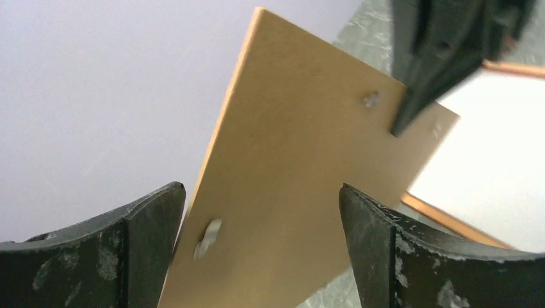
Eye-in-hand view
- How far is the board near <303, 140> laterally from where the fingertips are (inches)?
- Looks like 0.9 inches right.
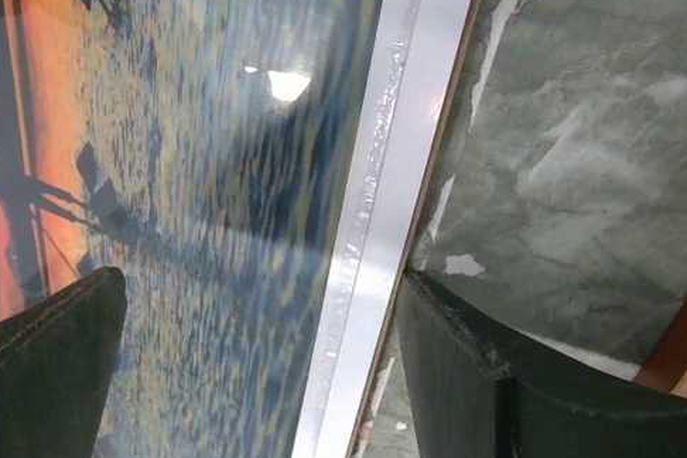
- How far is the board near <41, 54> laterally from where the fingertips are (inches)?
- Looks like 2.4 inches left.
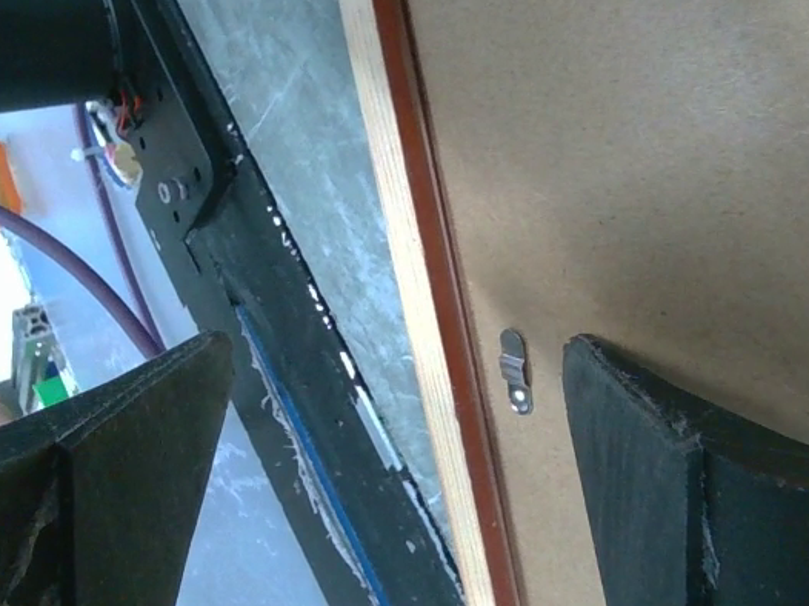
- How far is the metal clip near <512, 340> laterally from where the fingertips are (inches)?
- Looks like 1.1 inches right.
